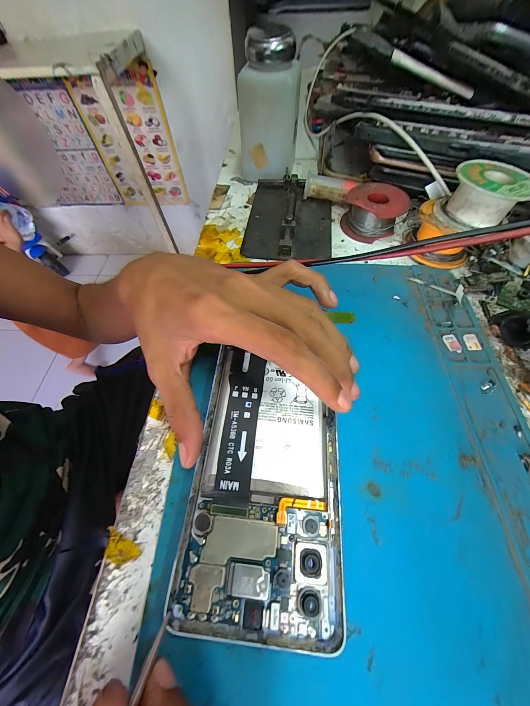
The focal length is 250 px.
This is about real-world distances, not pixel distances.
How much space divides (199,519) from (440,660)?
0.367 feet

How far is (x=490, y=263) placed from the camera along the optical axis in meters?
0.20

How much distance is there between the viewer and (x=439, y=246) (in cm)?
13.1

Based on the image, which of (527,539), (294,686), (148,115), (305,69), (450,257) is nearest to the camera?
(294,686)

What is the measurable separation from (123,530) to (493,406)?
0.21m

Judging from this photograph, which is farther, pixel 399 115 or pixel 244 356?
pixel 399 115

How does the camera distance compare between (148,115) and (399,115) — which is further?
(148,115)

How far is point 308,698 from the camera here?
0.309ft

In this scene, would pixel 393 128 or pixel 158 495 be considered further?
pixel 393 128

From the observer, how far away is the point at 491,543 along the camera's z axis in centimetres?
11.5

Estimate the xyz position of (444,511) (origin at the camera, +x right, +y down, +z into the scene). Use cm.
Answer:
(8.8, 7.8, 12.2)

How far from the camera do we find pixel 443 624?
0.10 meters

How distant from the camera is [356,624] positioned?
0.339 feet

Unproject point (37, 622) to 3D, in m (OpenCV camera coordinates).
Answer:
(-0.241, 0.287, 0.263)

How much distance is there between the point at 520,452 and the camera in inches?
5.31

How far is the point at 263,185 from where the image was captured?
268 millimetres

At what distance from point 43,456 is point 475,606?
1.442ft

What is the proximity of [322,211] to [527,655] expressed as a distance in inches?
11.89

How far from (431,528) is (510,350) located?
0.13m

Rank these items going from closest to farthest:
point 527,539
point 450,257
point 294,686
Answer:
point 294,686
point 527,539
point 450,257

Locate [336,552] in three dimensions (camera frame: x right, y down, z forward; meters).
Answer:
(0.032, 0.088, 0.110)

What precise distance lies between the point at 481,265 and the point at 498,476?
16.5 centimetres

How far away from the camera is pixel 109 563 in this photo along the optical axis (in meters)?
0.11
